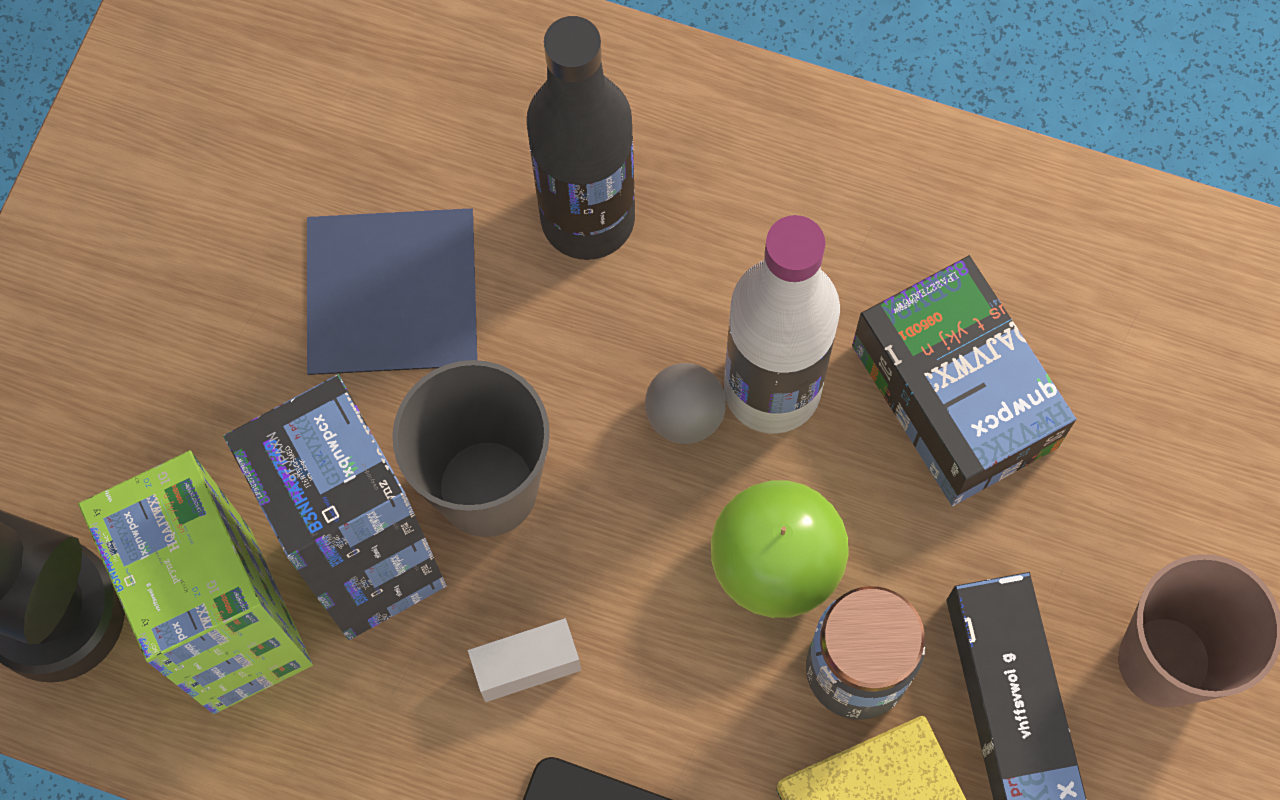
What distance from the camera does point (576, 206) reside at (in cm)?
120.5

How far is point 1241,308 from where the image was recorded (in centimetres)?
127.0

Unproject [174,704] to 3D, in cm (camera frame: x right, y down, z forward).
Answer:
(-27.3, 17.8, 120.0)

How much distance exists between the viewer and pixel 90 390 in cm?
126.1

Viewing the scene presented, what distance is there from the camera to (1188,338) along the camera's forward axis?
1264 mm

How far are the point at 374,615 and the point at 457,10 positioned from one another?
40.9cm

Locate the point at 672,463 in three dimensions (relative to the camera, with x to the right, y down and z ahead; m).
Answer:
(0.020, 0.038, 1.243)

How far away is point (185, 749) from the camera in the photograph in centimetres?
119.2

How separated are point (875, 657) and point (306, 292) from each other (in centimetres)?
43.0

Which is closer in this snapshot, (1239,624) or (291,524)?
(291,524)

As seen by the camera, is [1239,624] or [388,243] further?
[388,243]

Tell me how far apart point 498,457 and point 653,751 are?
20.0 cm

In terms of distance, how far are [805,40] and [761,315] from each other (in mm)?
1310

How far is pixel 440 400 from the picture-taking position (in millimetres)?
1173

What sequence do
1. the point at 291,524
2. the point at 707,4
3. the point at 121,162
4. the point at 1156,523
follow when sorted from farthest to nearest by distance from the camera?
the point at 707,4
the point at 121,162
the point at 1156,523
the point at 291,524

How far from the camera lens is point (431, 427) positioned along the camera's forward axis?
118.8 centimetres

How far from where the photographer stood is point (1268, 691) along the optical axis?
119.6 cm
